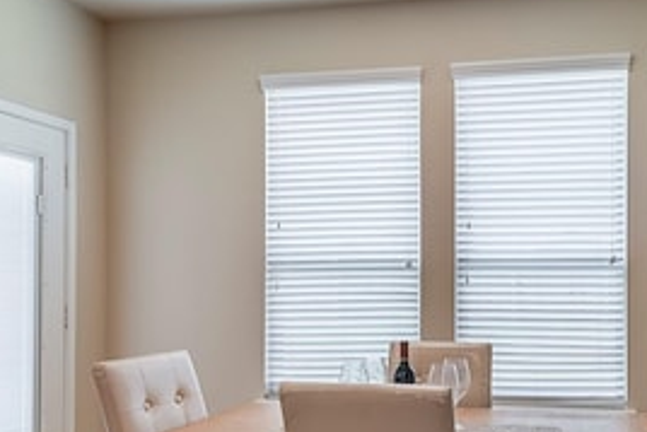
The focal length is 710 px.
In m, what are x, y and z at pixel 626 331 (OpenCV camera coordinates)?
(1.47, 0.56, 3.23)

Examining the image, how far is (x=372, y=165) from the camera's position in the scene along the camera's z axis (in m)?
3.80

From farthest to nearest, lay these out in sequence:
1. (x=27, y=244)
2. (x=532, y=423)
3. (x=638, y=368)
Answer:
(x=27, y=244), (x=638, y=368), (x=532, y=423)

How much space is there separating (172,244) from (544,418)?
249 cm

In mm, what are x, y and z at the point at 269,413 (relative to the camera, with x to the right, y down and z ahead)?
(-176, 685, 2471)

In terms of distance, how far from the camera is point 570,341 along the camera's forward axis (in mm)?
3328

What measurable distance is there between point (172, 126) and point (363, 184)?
1.15 meters

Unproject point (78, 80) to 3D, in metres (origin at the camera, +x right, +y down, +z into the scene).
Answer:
(-1.26, -0.70, 4.20)

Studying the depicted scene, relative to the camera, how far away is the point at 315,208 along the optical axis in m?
3.89

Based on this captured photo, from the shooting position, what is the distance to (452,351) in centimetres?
274

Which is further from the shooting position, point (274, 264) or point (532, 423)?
point (274, 264)

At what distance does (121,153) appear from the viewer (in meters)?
4.32

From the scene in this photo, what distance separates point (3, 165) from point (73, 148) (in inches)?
18.2

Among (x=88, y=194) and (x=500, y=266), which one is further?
(x=88, y=194)

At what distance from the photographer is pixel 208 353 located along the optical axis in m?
4.02

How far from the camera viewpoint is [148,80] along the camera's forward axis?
4312 mm

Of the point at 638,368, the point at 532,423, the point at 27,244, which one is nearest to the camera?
the point at 532,423

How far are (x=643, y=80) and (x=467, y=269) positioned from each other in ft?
4.14

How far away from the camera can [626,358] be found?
3215 millimetres

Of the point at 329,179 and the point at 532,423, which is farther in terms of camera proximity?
the point at 329,179

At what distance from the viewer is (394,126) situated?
3763 mm

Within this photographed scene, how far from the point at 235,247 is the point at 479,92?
5.08 feet

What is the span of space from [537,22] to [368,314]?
1712 millimetres
